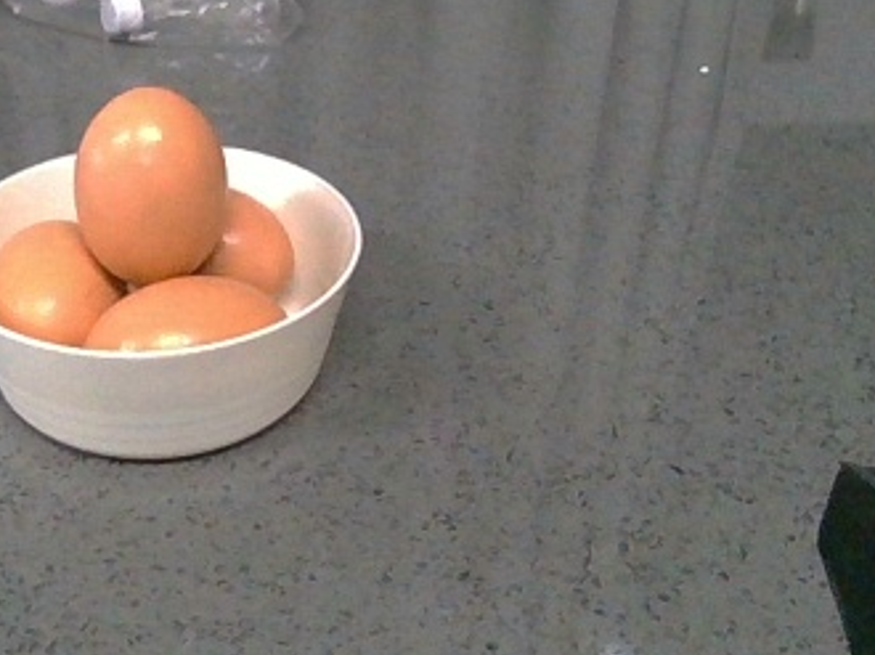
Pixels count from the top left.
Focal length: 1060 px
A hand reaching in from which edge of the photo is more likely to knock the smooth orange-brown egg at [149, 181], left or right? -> Left.
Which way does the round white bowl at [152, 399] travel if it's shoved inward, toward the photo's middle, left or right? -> Right.
